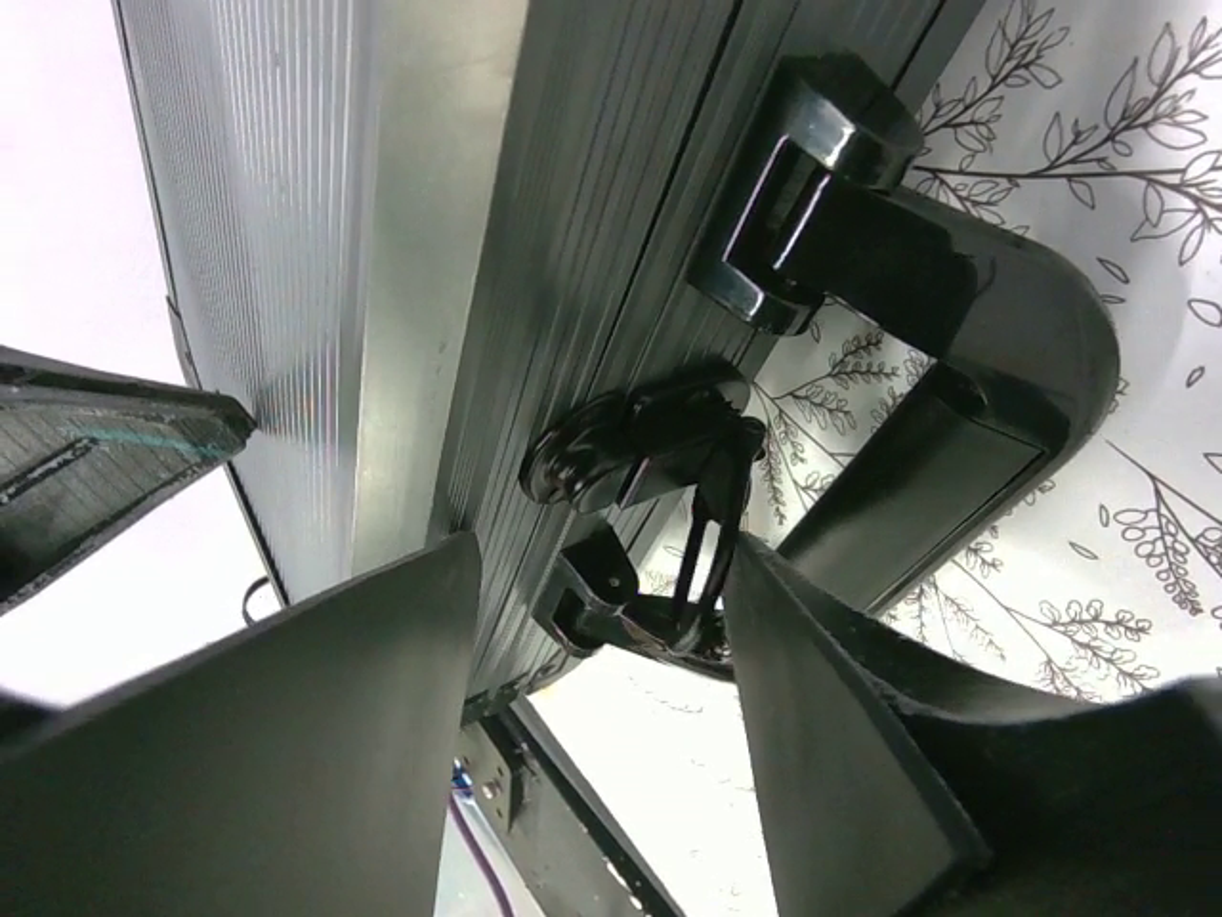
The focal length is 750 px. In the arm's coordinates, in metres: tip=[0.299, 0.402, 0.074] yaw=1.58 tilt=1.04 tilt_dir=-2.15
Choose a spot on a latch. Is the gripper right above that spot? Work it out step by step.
Latch: pixel (625, 449)
Where the gripper would land: (801, 476)
Offset right in the image ≈ 0.002 m
Offset up in the image ≈ 0.021 m
Image right, in the arm's axes = (cos(yaw), sin(yaw)) = (cos(1.58), sin(1.58)) = (-0.009, 1.000)
Image up, in the arm's axes = (-sin(yaw), cos(yaw)) = (-1.000, -0.009)
Move = offset right · image right + offset up · image up = 0.002 · (-0.009, 1.000) + 0.021 · (-1.000, -0.009) = (-0.021, 0.002) m
New position = tip + move = (0.299, 0.402) + (-0.021, 0.002) = (0.278, 0.404) m
Length of the move = √((-0.021)² + 0.002²) = 0.021 m
Lined up (within 0.02 m)? 0.021 ≥ 0.02, so no
